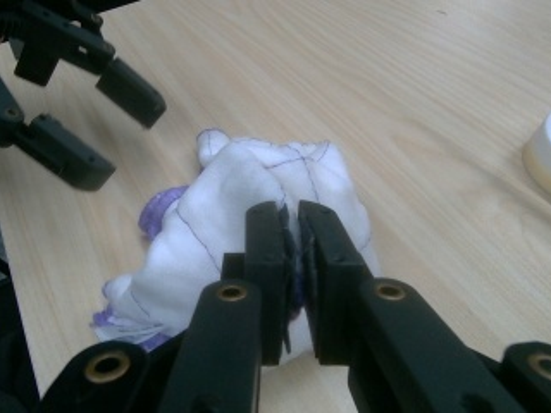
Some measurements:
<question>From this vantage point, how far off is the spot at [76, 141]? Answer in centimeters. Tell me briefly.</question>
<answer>Looks like 16.5 cm.</answer>
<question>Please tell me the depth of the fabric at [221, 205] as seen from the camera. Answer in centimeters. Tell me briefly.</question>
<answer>13.1 cm, roughly.</answer>
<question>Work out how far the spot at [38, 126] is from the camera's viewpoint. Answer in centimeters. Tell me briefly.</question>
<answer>Somewhere near 15.5 cm.</answer>
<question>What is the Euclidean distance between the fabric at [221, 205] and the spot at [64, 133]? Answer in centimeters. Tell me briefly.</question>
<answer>Approximately 8.9 cm.</answer>
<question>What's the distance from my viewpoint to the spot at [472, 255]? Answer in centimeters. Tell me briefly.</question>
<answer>It's roughly 20.4 cm from the lens.</answer>
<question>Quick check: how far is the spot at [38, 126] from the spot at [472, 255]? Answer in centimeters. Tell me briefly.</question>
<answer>The distance is about 22.1 cm.</answer>
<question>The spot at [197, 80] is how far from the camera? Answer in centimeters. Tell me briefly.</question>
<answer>It's 28.6 cm away.</answer>
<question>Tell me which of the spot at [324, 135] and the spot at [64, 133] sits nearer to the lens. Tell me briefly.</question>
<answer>Going with the spot at [64, 133].</answer>
